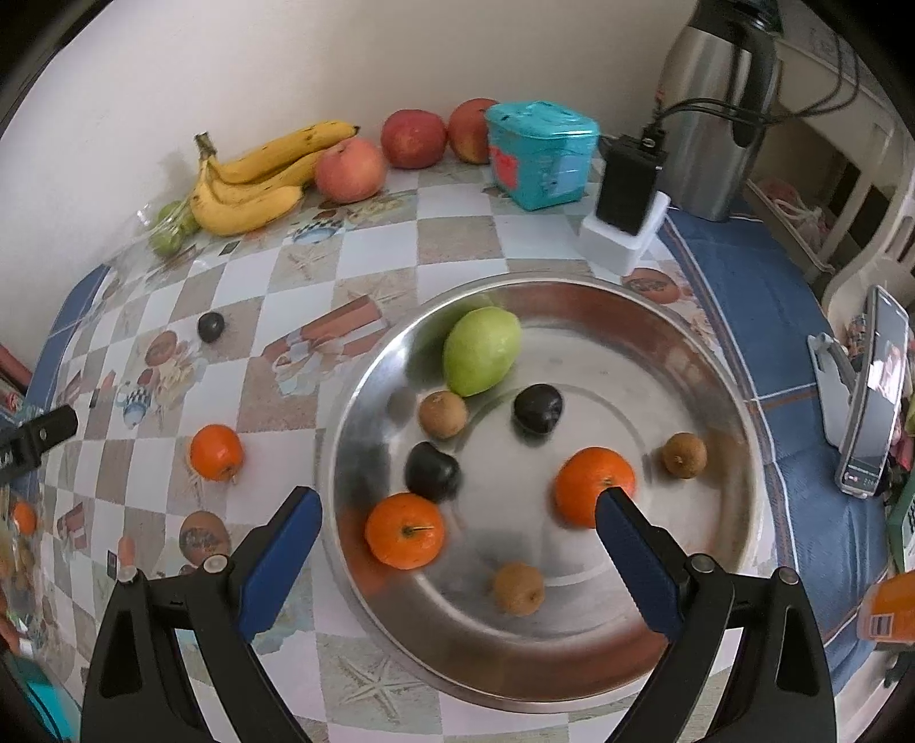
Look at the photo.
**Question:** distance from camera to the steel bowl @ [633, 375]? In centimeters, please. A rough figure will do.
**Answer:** 20 centimeters.

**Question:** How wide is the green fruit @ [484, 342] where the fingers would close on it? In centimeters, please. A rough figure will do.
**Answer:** 4 centimeters.

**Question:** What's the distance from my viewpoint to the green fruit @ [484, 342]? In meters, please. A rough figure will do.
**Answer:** 0.18 meters.

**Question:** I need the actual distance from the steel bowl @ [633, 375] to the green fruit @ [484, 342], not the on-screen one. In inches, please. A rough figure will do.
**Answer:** 4 inches.

